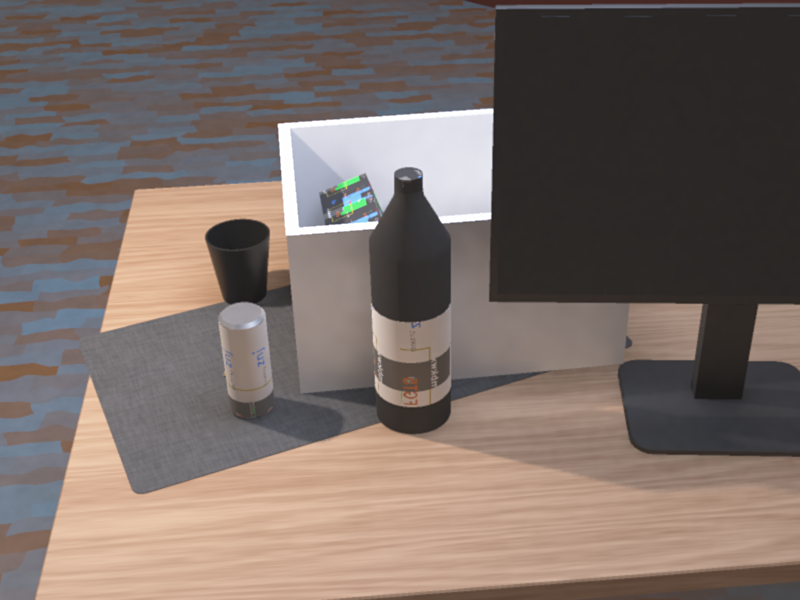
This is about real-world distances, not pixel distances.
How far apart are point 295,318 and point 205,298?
28.7 centimetres

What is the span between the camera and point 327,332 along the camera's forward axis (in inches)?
52.25

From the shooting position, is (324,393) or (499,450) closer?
(499,450)

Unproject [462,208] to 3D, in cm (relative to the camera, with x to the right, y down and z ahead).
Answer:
(8.8, -12.8, 158.7)

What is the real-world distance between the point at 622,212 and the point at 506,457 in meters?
0.301

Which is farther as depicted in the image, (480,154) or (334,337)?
(480,154)

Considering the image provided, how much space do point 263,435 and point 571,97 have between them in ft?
1.699

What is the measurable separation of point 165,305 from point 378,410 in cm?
39.1

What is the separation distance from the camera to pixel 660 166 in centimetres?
115.7

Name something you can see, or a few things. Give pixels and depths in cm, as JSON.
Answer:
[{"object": "can", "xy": [247, 360], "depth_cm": 128.1}, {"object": "cup", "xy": [240, 265], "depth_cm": 149.0}]

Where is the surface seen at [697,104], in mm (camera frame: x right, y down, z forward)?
(294, -193, 1119)

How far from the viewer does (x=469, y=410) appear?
1.337m

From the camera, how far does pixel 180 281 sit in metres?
1.595

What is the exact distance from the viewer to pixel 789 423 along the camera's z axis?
1.287 meters

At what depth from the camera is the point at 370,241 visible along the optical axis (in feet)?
3.951

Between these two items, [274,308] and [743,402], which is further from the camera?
[274,308]

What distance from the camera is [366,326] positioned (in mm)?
1329

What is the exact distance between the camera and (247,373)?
129.1 centimetres
